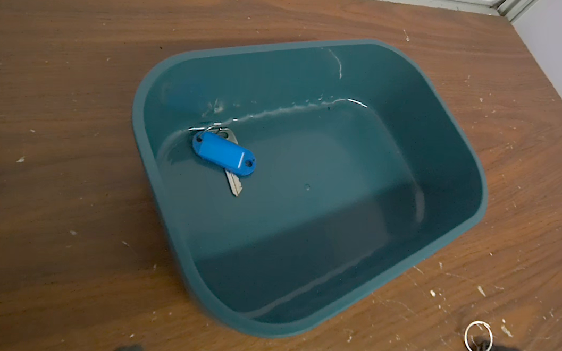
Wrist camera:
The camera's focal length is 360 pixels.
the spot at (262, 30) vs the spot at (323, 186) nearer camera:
the spot at (323, 186)
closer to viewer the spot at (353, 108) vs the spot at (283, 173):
the spot at (283, 173)
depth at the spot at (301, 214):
281 mm
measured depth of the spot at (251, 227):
262 mm
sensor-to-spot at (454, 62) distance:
481 mm
